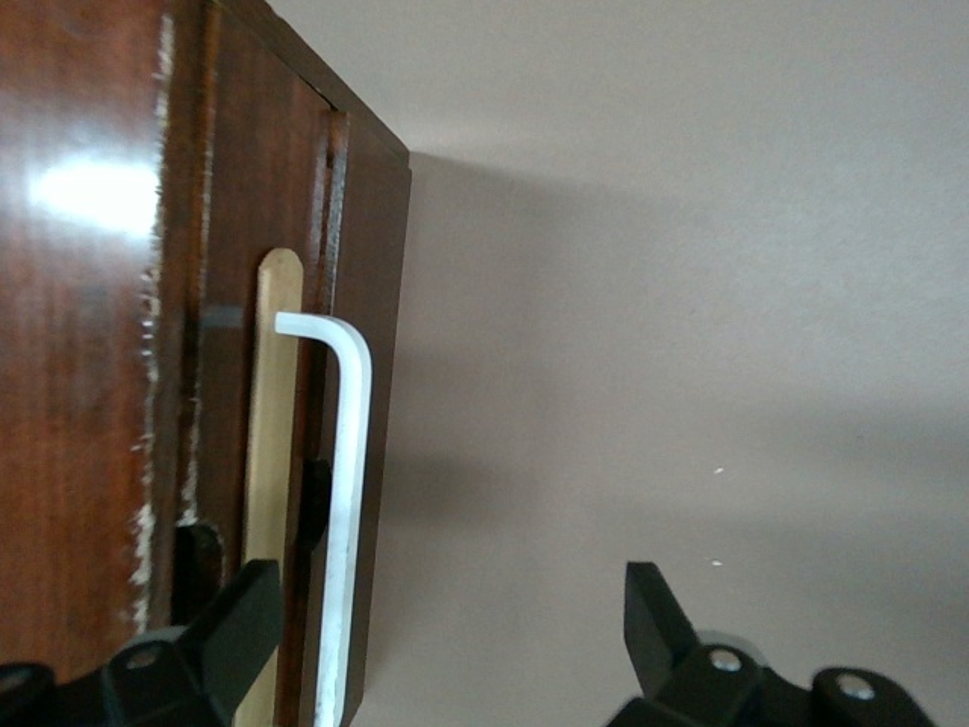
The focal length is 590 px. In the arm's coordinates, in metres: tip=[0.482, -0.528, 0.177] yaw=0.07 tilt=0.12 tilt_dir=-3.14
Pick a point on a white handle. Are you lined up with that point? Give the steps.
White handle: pixel (324, 329)
Spot straight below the gripper: (508, 449)
Error right in the picture ≈ -0.047 m
Error up in the picture ≈ 0.073 m
Picture right, in the arm's axes = (cos(yaw), sin(yaw)) = (cos(0.07), sin(0.07)) = (0.998, 0.070)
Picture up, in the arm's axes = (-sin(yaw), cos(yaw)) = (-0.070, 0.998)
Move = error right × picture right + error up × picture up = -0.047 × (0.998, 0.070) + 0.073 × (-0.070, 0.998) = (-0.052, 0.070) m
Goal = tip + move = (0.482, -0.528) + (-0.052, 0.070) = (0.430, -0.458) m
Distance to move = √((-0.052)² + 0.070²) = 0.087 m
Lined up (within 0.02 m)? 0.087 ≥ 0.02, so no
